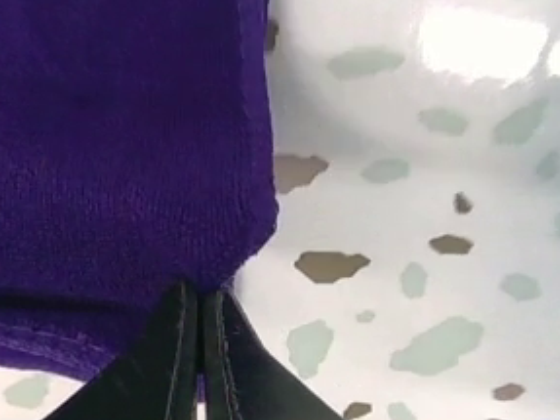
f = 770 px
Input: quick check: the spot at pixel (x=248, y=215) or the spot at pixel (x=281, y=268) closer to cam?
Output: The spot at pixel (x=248, y=215)
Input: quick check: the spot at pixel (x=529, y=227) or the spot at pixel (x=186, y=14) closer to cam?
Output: The spot at pixel (x=186, y=14)
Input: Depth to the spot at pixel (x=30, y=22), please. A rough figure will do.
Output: 167 millimetres
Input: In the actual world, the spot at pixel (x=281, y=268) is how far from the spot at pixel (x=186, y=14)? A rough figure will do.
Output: 77 millimetres
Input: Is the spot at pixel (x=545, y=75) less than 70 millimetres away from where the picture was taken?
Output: Nope
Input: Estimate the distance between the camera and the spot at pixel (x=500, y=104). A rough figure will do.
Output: 183 millimetres
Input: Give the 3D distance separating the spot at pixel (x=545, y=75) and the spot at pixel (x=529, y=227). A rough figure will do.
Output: 40 millimetres
